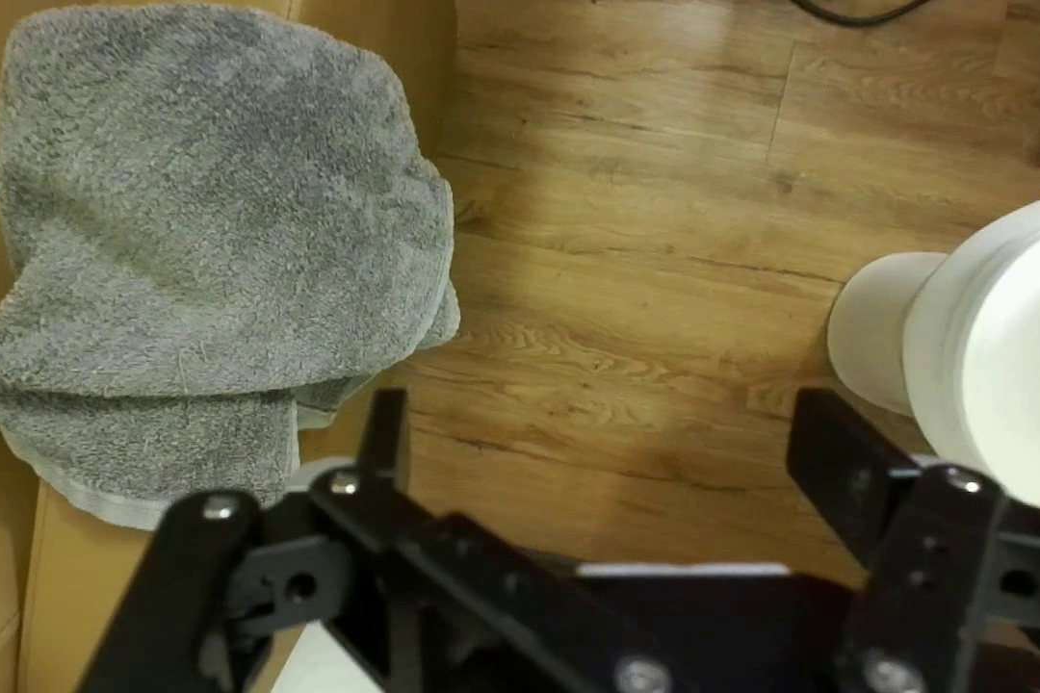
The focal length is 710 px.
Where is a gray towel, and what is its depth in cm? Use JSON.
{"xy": [221, 191], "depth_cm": 32.7}
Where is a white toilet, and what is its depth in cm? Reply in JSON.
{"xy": [953, 335], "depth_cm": 61.6}
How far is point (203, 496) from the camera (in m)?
0.108
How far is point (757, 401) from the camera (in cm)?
108.3
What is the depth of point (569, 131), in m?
1.062
